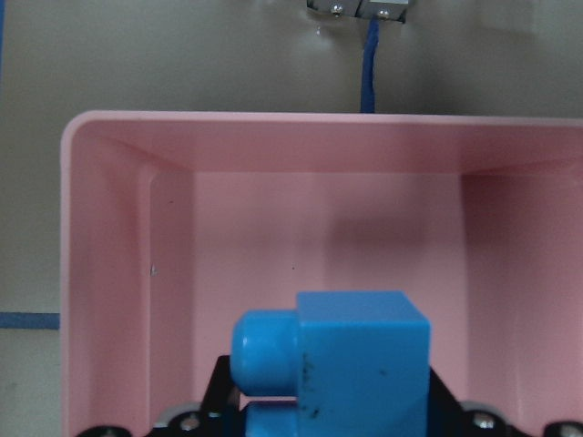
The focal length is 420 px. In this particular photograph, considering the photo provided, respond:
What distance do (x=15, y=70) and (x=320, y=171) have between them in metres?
0.21

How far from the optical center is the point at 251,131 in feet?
0.64

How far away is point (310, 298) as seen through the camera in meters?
0.14

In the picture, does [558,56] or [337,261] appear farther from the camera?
[558,56]

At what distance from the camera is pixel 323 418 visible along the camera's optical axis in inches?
4.72

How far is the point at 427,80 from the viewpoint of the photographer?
0.968 ft

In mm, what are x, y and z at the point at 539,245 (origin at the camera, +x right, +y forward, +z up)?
(172, 295, -18)

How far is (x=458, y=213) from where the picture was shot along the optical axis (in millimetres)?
292

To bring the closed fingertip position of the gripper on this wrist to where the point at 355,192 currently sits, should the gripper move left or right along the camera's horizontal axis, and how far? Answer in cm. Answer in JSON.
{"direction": "right", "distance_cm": 2.9}

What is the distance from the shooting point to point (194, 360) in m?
0.27

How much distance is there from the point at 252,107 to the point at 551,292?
9.60 inches

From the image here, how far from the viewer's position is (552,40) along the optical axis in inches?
11.91

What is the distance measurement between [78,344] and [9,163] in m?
0.16

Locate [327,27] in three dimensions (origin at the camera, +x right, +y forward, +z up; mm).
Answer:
(23, 290, 133)

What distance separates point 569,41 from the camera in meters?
0.30

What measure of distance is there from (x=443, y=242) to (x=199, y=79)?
0.654 feet

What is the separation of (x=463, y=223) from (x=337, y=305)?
19.3 centimetres

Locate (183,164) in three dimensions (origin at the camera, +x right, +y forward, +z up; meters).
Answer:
(-0.067, 0.258, 0.034)

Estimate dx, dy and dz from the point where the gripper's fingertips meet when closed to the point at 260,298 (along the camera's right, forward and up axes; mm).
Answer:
(-35, 116, 6)

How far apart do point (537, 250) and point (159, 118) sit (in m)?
0.26

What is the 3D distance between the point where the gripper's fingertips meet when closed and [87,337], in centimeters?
10.7

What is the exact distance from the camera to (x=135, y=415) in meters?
0.25

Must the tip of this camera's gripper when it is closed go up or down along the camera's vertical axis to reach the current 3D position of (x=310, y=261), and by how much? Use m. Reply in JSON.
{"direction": "up", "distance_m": 0.030}

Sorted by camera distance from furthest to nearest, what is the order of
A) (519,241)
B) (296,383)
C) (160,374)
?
(519,241) → (160,374) → (296,383)

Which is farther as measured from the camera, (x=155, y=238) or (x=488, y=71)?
(x=488, y=71)

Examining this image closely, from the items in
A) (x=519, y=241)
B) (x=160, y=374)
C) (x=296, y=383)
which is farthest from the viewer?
(x=519, y=241)

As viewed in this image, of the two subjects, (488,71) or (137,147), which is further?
(488,71)
